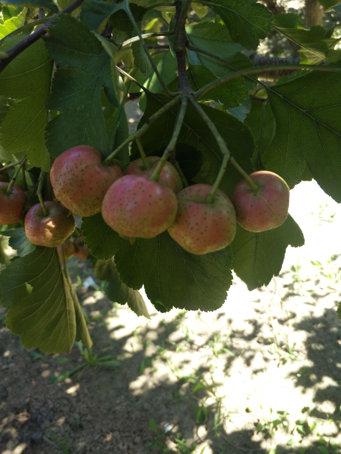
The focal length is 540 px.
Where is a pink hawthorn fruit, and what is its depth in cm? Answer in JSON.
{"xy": [139, 206], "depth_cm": 14.3}
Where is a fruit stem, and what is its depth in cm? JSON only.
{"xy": [222, 142], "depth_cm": 15.1}
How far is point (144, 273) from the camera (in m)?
0.226
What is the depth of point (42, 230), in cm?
21.9
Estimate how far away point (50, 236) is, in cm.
22.0
